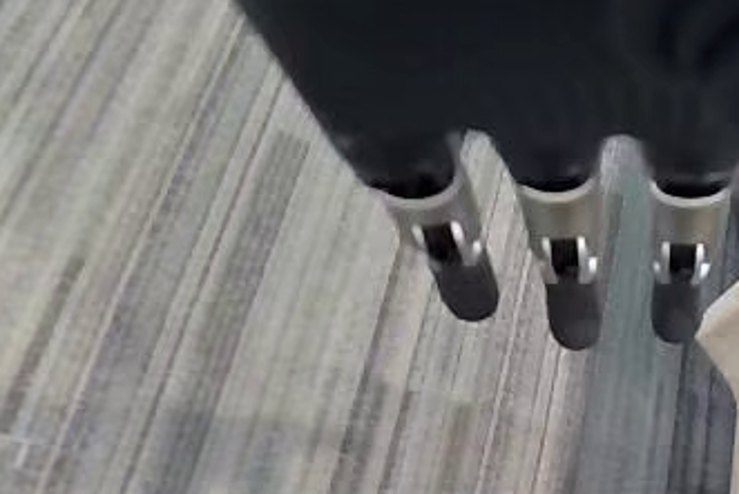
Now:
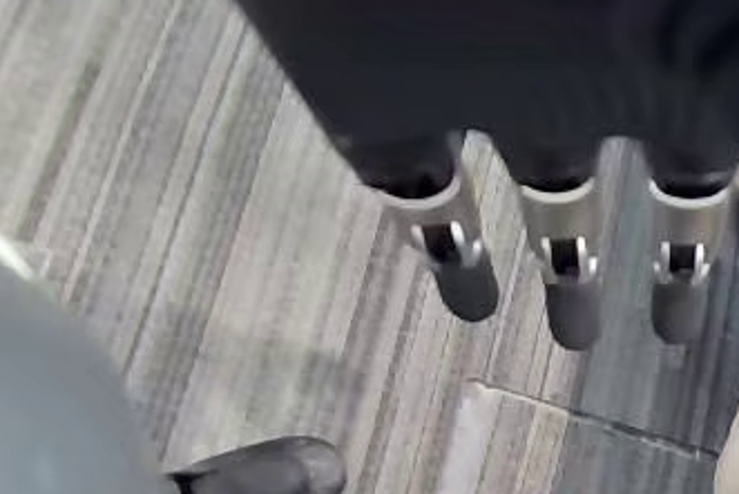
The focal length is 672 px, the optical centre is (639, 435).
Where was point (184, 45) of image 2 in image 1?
[167, 229]
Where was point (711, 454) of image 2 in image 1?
out of view
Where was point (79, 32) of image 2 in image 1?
[64, 224]
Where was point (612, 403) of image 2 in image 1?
out of view
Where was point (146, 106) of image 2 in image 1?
[129, 289]
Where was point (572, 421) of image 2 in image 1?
out of view
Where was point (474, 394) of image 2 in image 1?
out of view
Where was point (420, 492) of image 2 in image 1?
out of view
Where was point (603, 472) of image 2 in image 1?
out of view
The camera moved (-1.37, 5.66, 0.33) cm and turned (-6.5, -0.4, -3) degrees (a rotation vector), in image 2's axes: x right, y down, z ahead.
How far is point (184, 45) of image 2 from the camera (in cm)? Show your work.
In image 1: (167, 229)
Lens distortion: small
Corrected for the turn = (167, 229) rotated by (6.5, 0.4, 3) degrees = (167, 118)
Shift in y = 118 − 45 = 73 px
Pixels from centre = 118 − 435 = -317 px
Depth = (focal length × move down − pixels from centre × move ahead) ÷ shift = (672 × 5.66 − (-317) × 0.33) ÷ 73 = (3803.52 − (-104.61)) ÷ 73 = 3908.13 ÷ 73 = 53.5 cm
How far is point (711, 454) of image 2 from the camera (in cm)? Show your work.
In image 1: out of view, so can't triangulate
Depth by eye ≈ 69.0 cm
